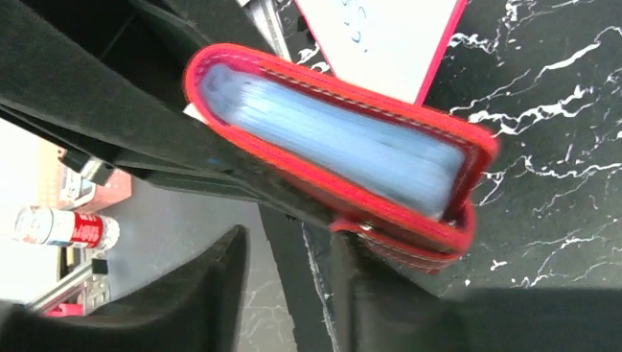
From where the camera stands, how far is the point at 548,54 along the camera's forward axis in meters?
0.433

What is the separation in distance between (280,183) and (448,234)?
5.4cm

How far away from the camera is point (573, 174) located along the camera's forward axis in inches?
15.39

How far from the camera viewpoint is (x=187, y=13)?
110 mm

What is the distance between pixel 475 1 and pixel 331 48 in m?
0.181

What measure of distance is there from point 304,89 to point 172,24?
0.045 metres

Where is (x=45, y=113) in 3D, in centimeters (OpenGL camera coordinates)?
(-6.1, 1.4, -9.5)

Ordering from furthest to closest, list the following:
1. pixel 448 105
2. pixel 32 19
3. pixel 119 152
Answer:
pixel 448 105, pixel 119 152, pixel 32 19

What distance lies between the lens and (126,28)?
12.5 centimetres

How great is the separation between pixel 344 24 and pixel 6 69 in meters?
0.436

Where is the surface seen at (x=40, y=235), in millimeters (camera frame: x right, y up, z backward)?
(-440, -97, -667)

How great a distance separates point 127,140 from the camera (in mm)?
108

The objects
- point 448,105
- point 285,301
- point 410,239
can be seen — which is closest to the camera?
point 410,239

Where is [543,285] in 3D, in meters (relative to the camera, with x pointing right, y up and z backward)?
(0.215, -0.101, -0.379)

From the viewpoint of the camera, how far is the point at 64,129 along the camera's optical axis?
121 mm

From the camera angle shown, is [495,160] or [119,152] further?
[495,160]

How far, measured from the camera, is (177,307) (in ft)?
0.241

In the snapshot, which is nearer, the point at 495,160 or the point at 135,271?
the point at 495,160

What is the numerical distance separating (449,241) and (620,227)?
1.161 ft

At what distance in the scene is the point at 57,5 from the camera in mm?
107

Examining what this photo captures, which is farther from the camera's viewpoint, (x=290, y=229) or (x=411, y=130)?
(x=290, y=229)

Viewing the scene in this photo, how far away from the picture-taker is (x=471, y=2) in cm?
50.0
